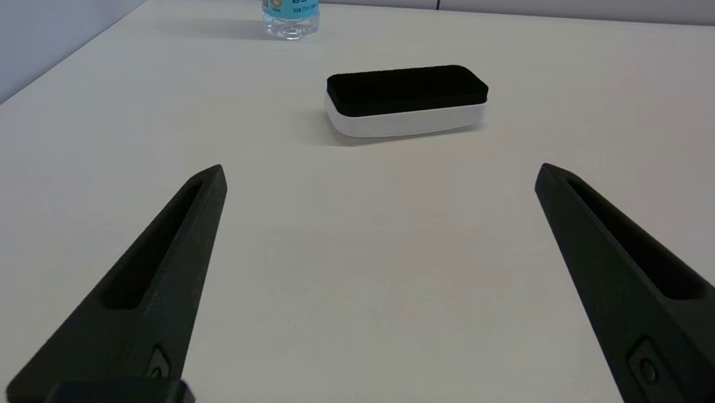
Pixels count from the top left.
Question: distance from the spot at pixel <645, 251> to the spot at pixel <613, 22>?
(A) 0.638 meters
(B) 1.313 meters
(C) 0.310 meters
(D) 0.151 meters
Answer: (A)

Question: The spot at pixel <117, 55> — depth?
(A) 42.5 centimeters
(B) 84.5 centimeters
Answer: (A)

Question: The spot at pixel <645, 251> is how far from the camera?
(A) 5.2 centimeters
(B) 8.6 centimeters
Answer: (B)

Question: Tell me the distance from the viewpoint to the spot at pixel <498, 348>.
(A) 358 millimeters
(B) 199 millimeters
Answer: (B)

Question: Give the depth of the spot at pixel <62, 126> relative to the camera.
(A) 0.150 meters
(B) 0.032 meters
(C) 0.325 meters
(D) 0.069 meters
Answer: (C)

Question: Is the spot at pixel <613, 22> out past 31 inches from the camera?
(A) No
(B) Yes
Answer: (A)

